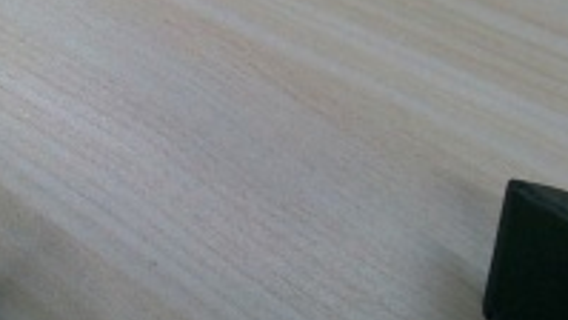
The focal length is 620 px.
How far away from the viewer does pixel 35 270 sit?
99 millimetres

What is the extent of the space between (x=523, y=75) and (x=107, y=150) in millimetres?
84

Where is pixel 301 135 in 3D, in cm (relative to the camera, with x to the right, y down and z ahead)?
(0.3, -0.5, 11.9)

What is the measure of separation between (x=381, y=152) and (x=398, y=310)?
2.9 cm

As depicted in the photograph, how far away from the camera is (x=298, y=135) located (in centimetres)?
11.9

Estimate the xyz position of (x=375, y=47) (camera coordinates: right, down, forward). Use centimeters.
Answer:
(1.8, -2.3, 13.2)

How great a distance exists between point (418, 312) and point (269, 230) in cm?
2.7

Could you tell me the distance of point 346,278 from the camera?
0.108m

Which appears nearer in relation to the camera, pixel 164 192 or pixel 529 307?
pixel 529 307

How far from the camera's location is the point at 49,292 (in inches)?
3.84

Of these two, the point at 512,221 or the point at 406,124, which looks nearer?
the point at 512,221

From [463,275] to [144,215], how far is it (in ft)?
0.181

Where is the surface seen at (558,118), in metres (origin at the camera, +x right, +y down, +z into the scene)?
(0.051, -0.008, 0.130)

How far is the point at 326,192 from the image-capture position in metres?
0.115

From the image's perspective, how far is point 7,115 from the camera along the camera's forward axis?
0.365ft

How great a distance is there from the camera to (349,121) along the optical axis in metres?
0.123

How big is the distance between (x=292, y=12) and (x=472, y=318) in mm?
69

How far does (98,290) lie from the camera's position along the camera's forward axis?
0.099m

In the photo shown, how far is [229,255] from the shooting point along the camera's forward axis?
0.106m

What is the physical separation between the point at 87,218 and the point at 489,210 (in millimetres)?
71

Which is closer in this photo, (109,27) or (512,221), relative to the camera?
(512,221)
